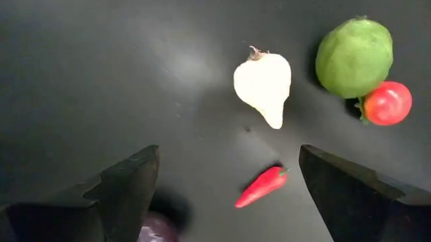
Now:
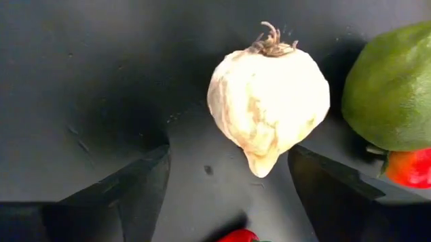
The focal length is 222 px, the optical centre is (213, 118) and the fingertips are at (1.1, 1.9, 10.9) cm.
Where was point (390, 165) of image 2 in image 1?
[363, 110]
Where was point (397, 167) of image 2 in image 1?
[366, 110]
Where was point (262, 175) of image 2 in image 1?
[277, 127]
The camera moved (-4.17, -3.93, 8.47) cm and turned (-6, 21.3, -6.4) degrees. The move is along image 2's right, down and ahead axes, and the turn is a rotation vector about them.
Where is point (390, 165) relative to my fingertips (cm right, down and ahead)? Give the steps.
Same point in image 1: (363, 110)
Lens distortion: small
Without the rotation = (363, 110) rotated by (6, -21.3, 6.4) degrees = (265, 100)
Parallax in x = 265 - 390 = -125 px
Pixels from centre = 265 - 213 = 52 px
Depth = (focal length * move right - pixels from centre * move ahead) / parallax = (222 * (-4.17) - 52 * 8.47) / (-125) = (-925.74 - 440.44) / (-125) = -1366.18 / (-125) = 10.9 cm
Right of the camera = (x - centre x) * depth / focal length = (390 - 213) * 10.9 / 222 = 8.7 cm
Down from the camera = (y - centre y) * depth / focal length = (165 - 118) * 10.9 / 222 = 2.3 cm
From the fingertips = (right, down, depth) - fingertips = (8.7, 2.3, 10.9) - (1.1, 1.9, 10.9) = (7.6, 0.4, 0.0) cm
Would closing now pinch that exact spot? no
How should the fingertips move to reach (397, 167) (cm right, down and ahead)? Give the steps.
Same point in image 1: (366, 110)
Lens distortion: small
Without the rotation = (366, 110) rotated by (6, -21.3, 6.4) degrees = (267, 100)
Parallax in x = 267 - 397 = -130 px
Pixels from centre = 267 - 213 = 54 px
Depth = (focal length * move right - pixels from centre * move ahead) / parallax = (222 * (-4.17) - 54 * 8.47) / (-130) = (-925.74 - 457.38) / (-130) = -1383.12 / (-130) = 10.6 cm
Right of the camera = (x - centre x) * depth / focal length = (397 - 213) * 10.6 / 222 = 8.8 cm
Down from the camera = (y - centre y) * depth / focal length = (167 - 118) * 10.6 / 222 = 2.3 cm
From the fingertips = (right, down, depth) - fingertips = (8.8, 2.3, 10.6) - (1.1, 1.9, 10.9) = (7.7, 0.4, -0.3) cm
Would closing now pinch that exact spot? no
